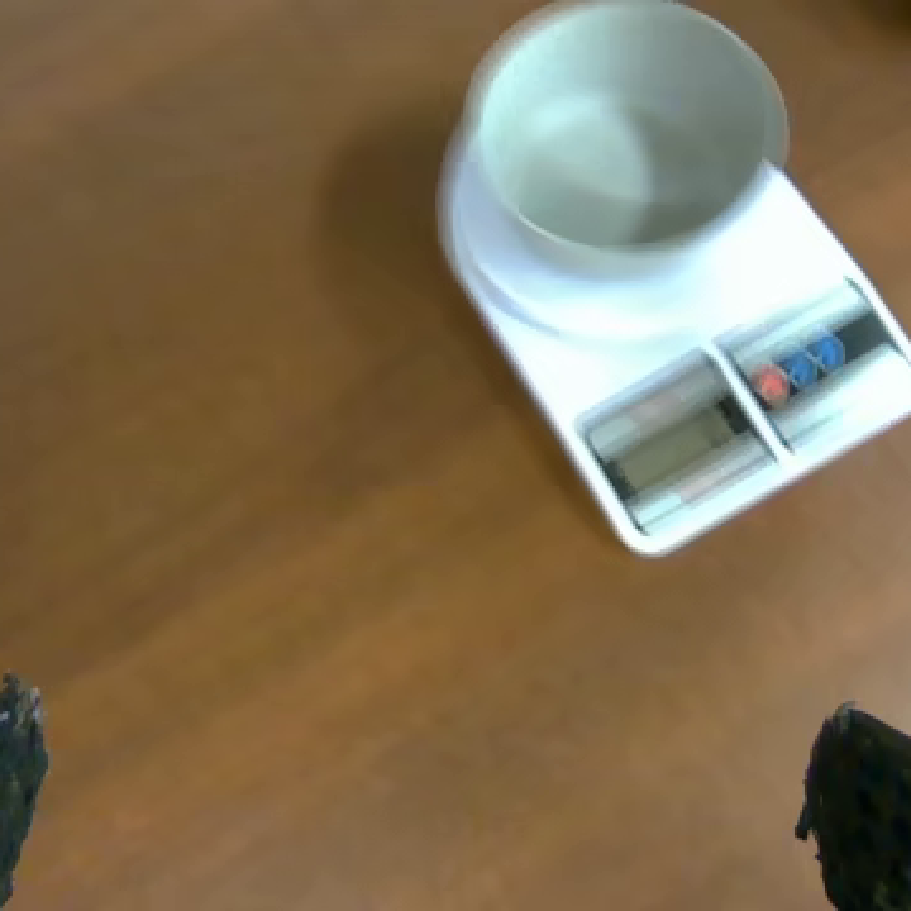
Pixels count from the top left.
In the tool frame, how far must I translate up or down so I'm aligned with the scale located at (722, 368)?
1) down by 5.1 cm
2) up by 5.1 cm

1) down by 5.1 cm

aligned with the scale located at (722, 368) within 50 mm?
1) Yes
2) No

2) No

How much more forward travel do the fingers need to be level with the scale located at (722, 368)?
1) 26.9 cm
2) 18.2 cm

1) 26.9 cm

